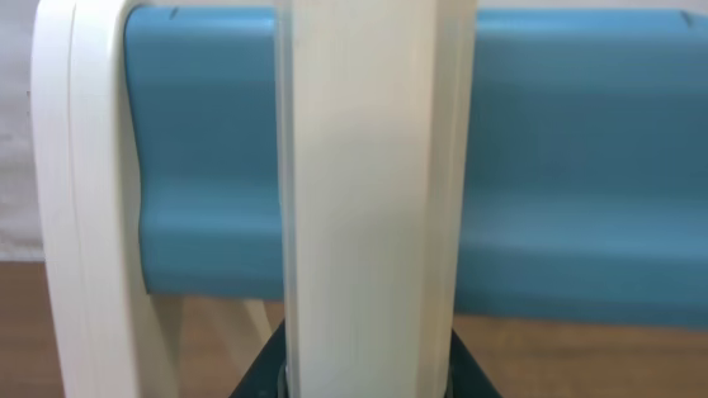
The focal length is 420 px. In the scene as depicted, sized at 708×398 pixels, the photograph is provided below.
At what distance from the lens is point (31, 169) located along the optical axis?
0.420 m

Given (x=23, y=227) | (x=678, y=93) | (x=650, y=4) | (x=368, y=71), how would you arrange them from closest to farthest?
1. (x=368, y=71)
2. (x=678, y=93)
3. (x=650, y=4)
4. (x=23, y=227)

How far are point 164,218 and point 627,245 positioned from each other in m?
0.098

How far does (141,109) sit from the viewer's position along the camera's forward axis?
0.087 m

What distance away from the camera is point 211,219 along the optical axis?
0.091m

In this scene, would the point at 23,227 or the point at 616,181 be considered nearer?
the point at 616,181

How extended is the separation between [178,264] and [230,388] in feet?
0.917

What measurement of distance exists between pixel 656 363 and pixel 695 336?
0.200 ft

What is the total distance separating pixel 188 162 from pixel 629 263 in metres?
0.095

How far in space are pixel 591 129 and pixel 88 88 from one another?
9.9cm

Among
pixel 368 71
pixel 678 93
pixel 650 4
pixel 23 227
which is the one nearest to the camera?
pixel 368 71

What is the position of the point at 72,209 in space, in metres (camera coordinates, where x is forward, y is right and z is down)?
(0.088, -0.059, 0.002)

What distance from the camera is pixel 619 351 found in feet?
1.158

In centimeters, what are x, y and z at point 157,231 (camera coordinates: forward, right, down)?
(9.3, -4.3, 0.7)

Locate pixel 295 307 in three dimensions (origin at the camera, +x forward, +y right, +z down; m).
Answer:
(0.065, -0.009, 0.017)

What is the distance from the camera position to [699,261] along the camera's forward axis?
3.24 inches

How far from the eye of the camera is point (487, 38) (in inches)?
2.98

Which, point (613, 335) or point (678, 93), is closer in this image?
point (678, 93)

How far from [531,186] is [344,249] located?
4.4cm

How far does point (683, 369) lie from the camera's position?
0.336 meters

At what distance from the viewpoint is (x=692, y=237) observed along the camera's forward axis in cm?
8.2

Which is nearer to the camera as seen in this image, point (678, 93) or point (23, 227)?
point (678, 93)

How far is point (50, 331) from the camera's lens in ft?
1.271
